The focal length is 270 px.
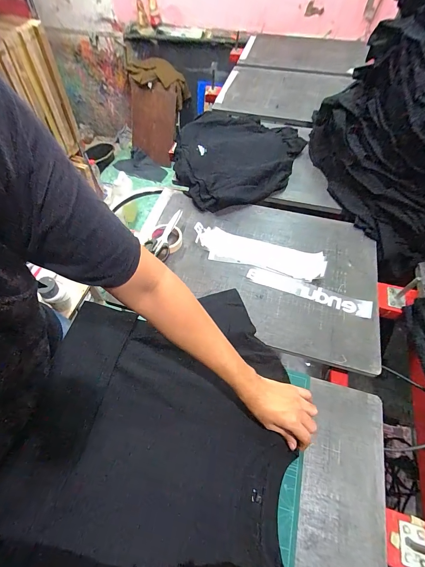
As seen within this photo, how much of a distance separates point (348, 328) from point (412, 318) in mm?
174

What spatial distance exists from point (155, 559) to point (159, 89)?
2931 mm

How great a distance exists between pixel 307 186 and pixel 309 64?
3.169ft

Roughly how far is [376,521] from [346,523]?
0.167 ft

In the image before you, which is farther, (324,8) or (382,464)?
(324,8)

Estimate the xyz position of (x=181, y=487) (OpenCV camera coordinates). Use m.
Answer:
(-0.060, 0.382, 0.456)

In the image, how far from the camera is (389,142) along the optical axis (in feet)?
2.568

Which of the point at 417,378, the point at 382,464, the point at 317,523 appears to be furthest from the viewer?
the point at 417,378

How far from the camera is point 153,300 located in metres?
0.367

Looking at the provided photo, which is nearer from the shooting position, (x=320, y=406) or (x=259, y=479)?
(x=259, y=479)

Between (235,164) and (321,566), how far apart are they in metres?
1.022

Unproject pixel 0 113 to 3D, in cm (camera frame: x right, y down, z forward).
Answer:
(-15.0, -11.8, 18.5)

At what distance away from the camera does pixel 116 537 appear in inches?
15.56

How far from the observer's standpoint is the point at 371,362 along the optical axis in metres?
0.583

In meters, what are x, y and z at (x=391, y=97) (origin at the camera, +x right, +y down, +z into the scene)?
(0.451, -0.471, 0.779)

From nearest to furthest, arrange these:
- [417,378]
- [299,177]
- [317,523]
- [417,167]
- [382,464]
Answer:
[317,523]
[382,464]
[417,378]
[417,167]
[299,177]

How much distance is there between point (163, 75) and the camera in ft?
7.558

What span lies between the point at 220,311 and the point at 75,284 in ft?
3.292

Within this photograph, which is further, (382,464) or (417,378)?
(417,378)

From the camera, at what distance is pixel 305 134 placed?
1.078 metres

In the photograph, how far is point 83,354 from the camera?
0.528 meters

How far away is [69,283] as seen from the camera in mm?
1299

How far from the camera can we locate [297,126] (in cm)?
114.8
